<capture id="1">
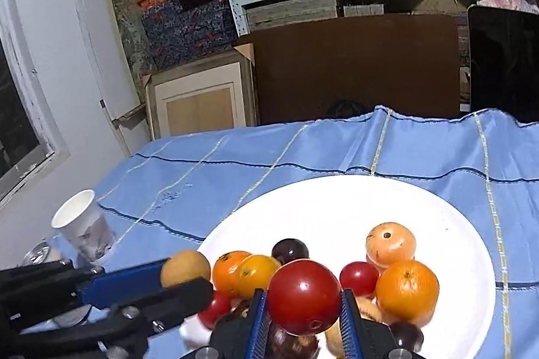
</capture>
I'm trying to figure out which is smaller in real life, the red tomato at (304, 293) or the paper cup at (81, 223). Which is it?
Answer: the red tomato
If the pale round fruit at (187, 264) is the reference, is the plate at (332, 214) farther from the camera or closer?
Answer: farther
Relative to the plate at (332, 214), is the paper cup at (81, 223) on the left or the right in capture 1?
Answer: left
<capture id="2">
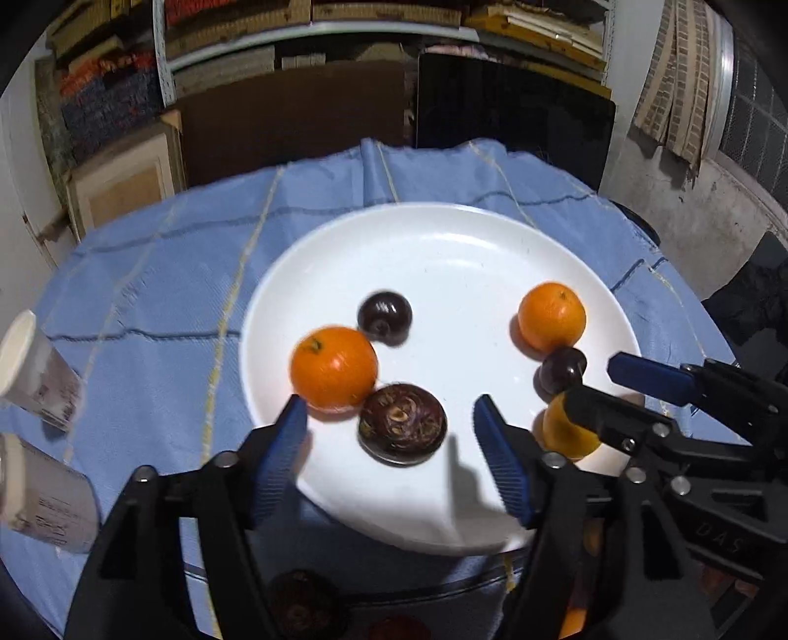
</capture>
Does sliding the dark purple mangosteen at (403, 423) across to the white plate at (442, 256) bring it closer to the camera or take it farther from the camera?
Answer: farther
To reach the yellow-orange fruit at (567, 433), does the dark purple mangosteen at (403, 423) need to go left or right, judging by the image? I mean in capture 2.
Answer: right
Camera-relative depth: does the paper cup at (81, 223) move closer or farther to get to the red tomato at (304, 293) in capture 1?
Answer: closer
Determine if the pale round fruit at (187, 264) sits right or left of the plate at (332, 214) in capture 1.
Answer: left
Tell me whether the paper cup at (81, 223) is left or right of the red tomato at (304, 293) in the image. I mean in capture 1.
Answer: left
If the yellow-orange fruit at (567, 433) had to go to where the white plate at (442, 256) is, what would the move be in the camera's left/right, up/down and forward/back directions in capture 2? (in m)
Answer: 0.043 m to the left, 0.111 m up, 0.122 m forward
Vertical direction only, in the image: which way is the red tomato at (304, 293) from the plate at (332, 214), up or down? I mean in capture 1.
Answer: down
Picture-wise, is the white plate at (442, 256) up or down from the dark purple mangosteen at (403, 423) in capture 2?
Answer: up
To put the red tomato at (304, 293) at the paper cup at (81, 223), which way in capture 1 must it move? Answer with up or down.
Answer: up
